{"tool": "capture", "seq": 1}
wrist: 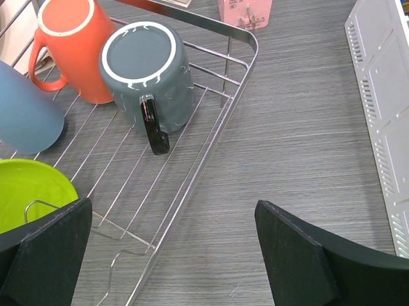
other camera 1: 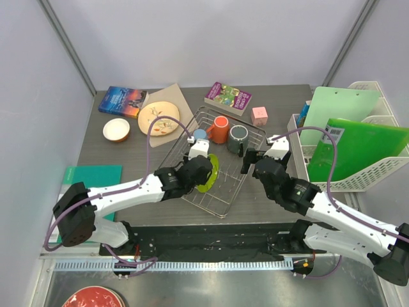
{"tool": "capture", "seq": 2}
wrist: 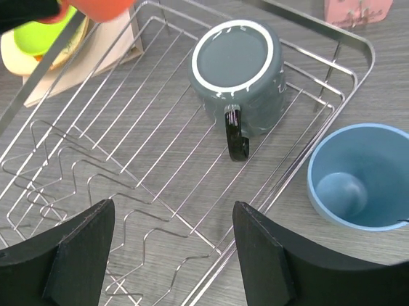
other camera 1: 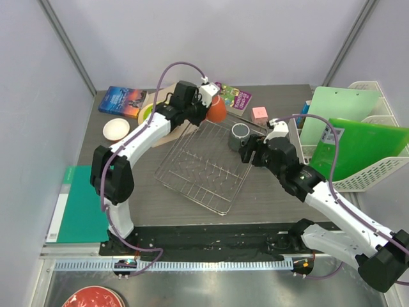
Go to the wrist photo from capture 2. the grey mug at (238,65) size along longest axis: 11.6 centimetres
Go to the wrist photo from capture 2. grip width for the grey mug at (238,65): 7.5 centimetres
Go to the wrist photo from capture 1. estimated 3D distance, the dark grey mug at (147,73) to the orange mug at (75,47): 8.1 centimetres
